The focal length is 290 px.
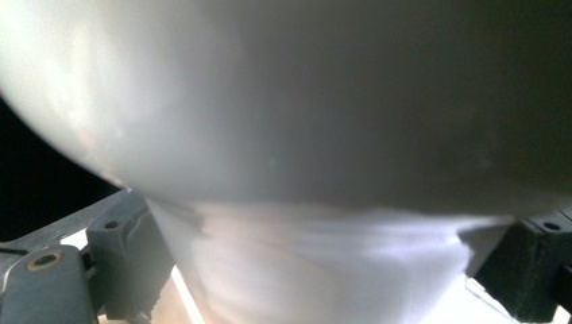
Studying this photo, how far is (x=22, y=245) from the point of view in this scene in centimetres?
134.5
